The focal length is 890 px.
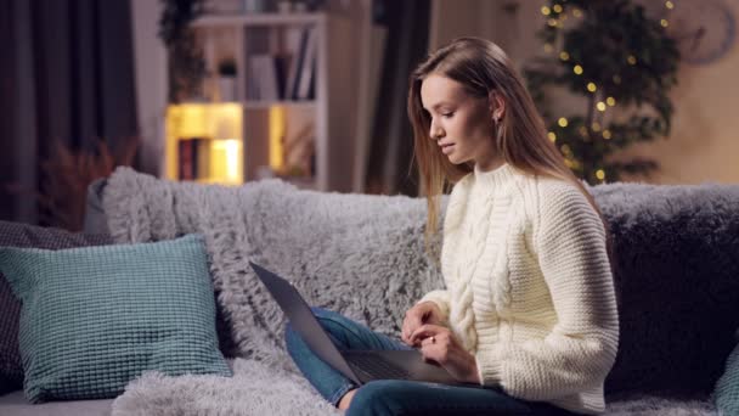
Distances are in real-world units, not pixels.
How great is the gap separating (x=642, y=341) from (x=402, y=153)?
232 cm

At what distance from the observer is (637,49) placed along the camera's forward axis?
12.4 ft

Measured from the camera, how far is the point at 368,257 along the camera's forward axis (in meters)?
1.98

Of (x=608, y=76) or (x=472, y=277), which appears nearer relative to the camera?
(x=472, y=277)

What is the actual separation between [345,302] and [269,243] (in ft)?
0.78

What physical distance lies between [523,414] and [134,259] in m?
0.91

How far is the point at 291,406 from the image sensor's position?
61.9 inches

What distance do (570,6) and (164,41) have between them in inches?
73.8

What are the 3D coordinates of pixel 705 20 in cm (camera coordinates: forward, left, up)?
(393, -149, 83)

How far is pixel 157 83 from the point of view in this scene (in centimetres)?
475

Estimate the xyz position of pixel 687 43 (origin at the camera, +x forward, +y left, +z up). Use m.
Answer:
(3.98, -1.43, 0.74)

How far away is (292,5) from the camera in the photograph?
4152 mm

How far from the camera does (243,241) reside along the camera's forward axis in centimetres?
205

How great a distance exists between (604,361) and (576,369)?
47 millimetres

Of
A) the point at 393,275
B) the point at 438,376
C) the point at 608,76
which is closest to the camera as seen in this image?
the point at 438,376

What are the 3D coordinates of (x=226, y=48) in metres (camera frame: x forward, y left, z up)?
(4.38, 0.71, 0.79)

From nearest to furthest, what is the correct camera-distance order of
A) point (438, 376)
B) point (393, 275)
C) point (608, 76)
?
point (438, 376), point (393, 275), point (608, 76)

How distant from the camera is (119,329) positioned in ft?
5.75

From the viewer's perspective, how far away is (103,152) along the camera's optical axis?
392 centimetres

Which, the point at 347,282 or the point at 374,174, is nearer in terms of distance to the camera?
the point at 347,282

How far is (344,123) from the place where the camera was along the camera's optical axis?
4309 mm

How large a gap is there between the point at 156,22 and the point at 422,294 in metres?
3.19

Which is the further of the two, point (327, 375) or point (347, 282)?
point (347, 282)
